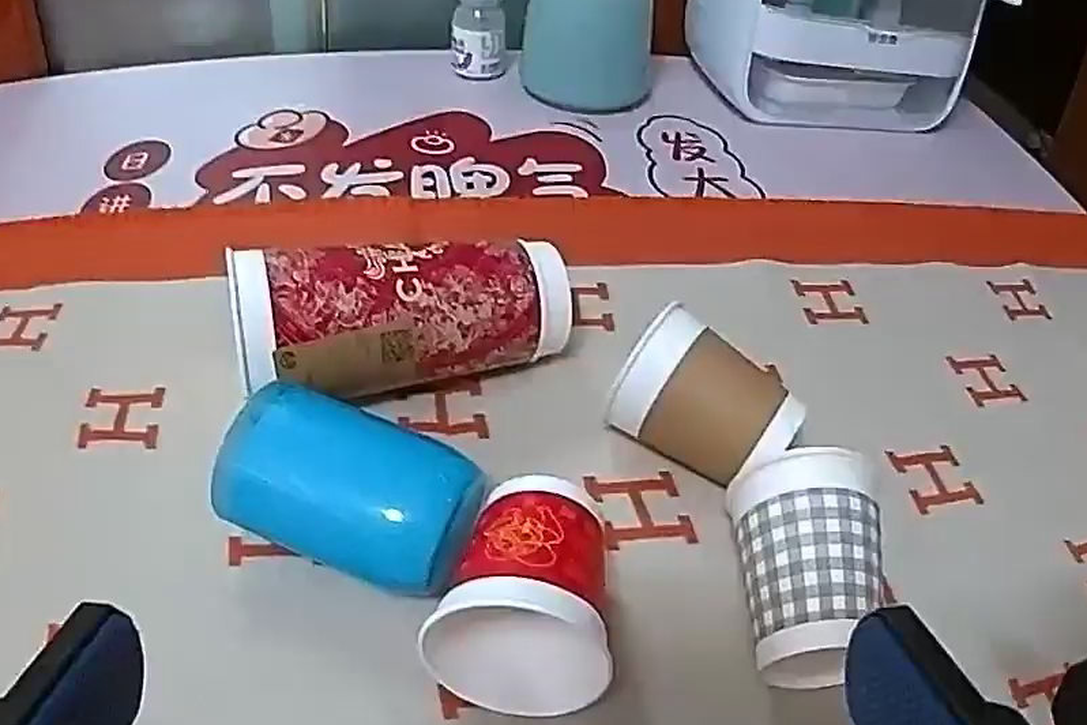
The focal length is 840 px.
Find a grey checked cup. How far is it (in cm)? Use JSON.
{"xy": [811, 564], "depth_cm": 31.3}
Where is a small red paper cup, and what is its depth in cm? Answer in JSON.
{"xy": [525, 598], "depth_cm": 28.9}
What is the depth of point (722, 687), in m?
0.336
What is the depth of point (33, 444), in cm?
41.1
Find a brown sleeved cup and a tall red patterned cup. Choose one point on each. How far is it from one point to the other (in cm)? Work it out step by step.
Brown sleeved cup: at (709, 397), depth ≈ 38.3 cm
Tall red patterned cup: at (402, 322), depth ≈ 40.5 cm
Offset in the image plane ≈ 14.9 cm
Depth offset = 40.5 − 38.3 = 2.2 cm
Distance = √(offset in the image plane² + depth offset²) = √(14.9² + 2.2²) = 15.1 cm
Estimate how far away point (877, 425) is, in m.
0.449
